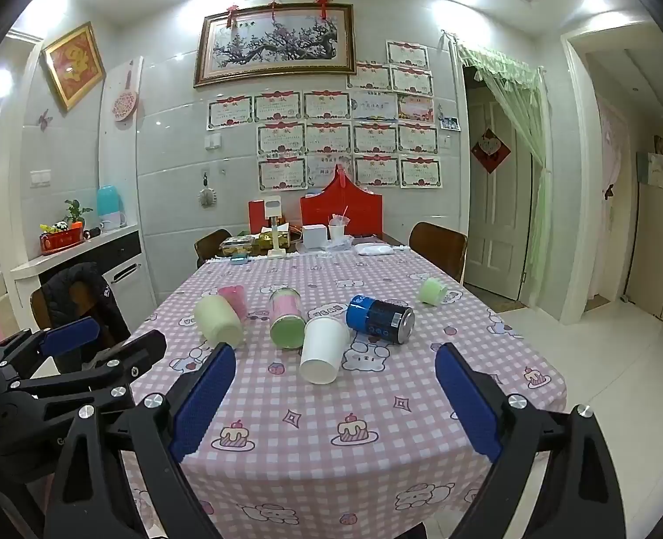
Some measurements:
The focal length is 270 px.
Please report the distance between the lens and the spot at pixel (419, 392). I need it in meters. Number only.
0.34
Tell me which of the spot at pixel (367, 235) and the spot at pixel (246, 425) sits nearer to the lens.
spot at pixel (246, 425)
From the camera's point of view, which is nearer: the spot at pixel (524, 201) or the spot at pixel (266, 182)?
spot at pixel (266, 182)
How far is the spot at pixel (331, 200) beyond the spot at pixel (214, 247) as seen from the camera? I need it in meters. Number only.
0.18
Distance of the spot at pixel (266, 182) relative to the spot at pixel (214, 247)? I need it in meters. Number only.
0.52
